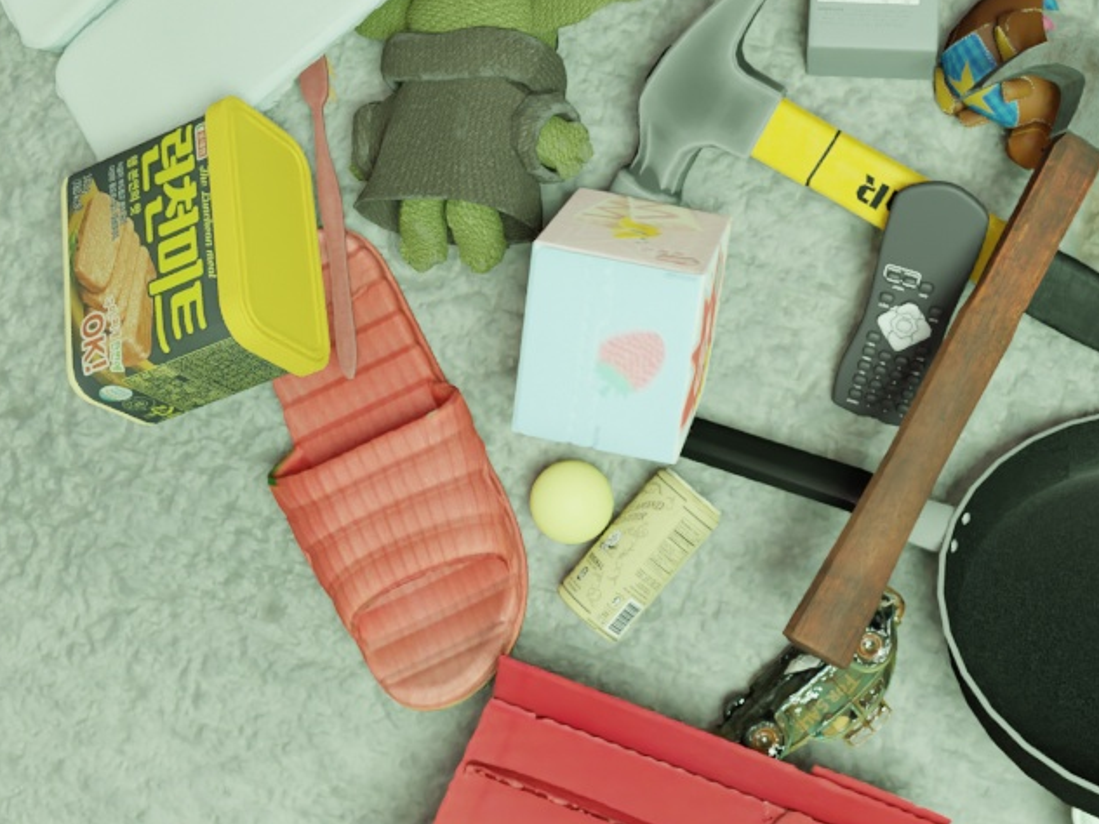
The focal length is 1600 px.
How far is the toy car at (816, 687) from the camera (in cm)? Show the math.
Edge pixels: (715, 728), (901, 622)
Real span ≈ 9.9 cm
Apparent span = √((901 - 715)² + (728 - 622)²) = 214 px
Distance = focal length × real span / apparent span = 1600 × 9.9 / 214 = 74.0 cm
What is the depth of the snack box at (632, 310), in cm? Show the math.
Edge pixels: (639, 197), (589, 449)
Real span ≈ 11.8 cm
Apparent span = √((639 - 589)² + (449 - 197)²) = 257 px
Distance = focal length × real span / apparent span = 1600 × 11.8 / 257 = 73.5 cm
